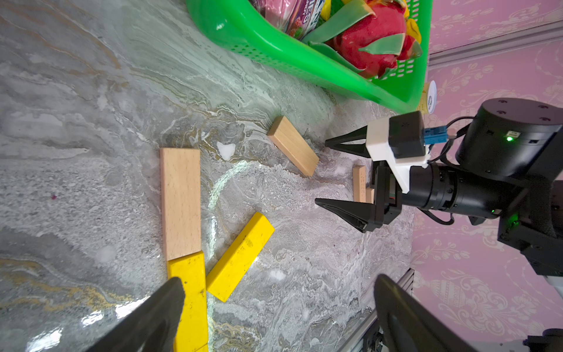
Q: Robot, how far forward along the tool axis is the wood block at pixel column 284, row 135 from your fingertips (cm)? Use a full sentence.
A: The approach depth from the fingertips to the wood block at pixel column 284, row 135 is about 17.3 centimeters.
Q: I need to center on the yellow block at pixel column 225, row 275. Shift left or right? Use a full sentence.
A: The yellow block at pixel column 225, row 275 lies to the gripper's left.
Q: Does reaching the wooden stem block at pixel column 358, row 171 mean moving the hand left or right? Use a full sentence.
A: Relative to the end effector, the wooden stem block at pixel column 358, row 171 falls on the right.
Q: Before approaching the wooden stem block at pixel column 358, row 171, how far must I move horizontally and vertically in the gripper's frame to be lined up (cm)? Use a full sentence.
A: Move the gripper 15.3 centimeters to the right and 8.1 centimeters down.
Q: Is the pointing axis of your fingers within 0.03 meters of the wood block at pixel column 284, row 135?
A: Yes
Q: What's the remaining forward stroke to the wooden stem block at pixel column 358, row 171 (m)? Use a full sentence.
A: Counting only the direction the gripper points, the wooden stem block at pixel column 358, row 171 is ahead of the jaw tips by 0.276 meters.
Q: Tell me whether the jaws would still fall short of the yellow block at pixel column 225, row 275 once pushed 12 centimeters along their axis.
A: No
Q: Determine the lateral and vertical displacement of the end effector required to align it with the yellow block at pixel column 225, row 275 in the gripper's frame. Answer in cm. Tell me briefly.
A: Move 5.6 centimeters to the left and 9.5 centimeters down.
